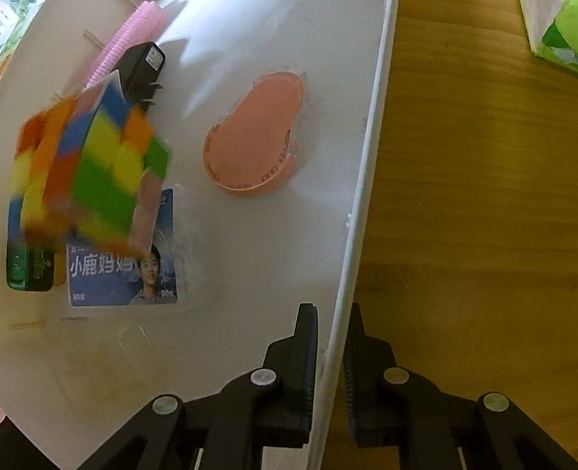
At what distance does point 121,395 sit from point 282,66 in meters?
0.212

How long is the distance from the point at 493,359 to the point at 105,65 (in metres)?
0.302

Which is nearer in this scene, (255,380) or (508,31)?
(255,380)

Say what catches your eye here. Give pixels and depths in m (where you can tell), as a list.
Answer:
- pink oval case (255,143): 0.157 m
- blue-labelled box (124,274): 0.148 m
- cube (85,175)

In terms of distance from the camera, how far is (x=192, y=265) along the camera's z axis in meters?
0.154

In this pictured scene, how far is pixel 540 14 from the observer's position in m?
0.121

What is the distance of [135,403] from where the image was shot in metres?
0.148

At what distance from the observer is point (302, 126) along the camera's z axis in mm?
162

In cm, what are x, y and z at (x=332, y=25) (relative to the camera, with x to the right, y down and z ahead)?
(2.4, -13.2, 17.3)

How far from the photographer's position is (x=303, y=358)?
0.082 metres

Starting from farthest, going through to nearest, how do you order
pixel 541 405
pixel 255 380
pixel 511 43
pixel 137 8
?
pixel 137 8 → pixel 511 43 → pixel 541 405 → pixel 255 380

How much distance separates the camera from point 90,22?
181 mm

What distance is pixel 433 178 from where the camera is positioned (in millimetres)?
145

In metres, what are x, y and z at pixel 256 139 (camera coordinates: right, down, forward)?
(-0.017, -0.047, 0.157)

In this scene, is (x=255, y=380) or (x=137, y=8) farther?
(x=137, y=8)

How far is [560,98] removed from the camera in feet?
0.460

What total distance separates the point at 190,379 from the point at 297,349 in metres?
0.091

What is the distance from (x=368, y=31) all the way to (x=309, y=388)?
192mm
